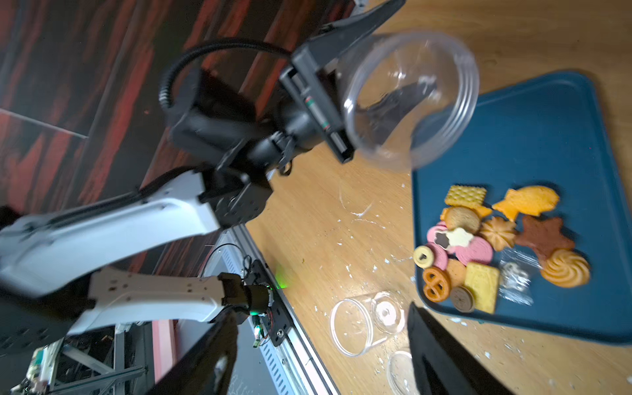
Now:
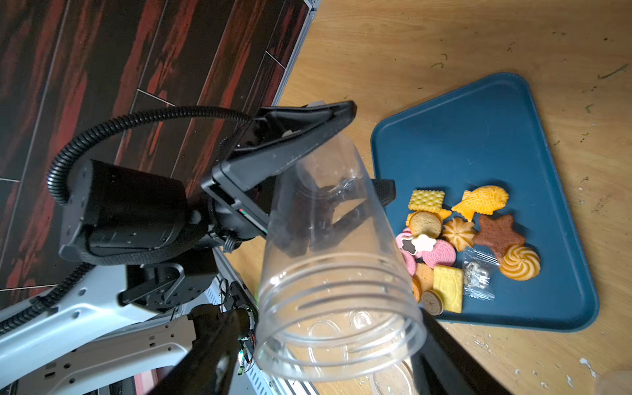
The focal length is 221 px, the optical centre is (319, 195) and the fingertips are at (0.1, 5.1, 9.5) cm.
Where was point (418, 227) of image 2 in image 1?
[454, 221]
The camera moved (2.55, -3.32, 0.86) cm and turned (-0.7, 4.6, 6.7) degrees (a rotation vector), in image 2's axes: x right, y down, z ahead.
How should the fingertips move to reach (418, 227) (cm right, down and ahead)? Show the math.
In image 1: (454, 221)
Lens distortion: small
With the camera's turn undone = (454, 221) rotated by (0.7, -4.6, -6.7) degrees = (432, 203)
Disparity in y = 203 - 227 = -24 px
Pixels from centre = 203 - 195 = 8 px
Depth = (focal length * move down - pixels from centre * move ahead) / disparity = (221 * (-3.32) - 8 * 0.86) / (-24) = (-733.72 - 6.88) / (-24) = -740.6 / (-24) = 30.9 cm
Right of the camera: about 13.8 cm
Down from the camera: about 4.2 cm
From the fingertips = (right, down, depth) - fingertips = (13.8, 4.2, 30.9) - (0.1, 5.1, 9.5) = (13.7, -0.9, 21.4) cm
Would closing now pinch that exact spot? no
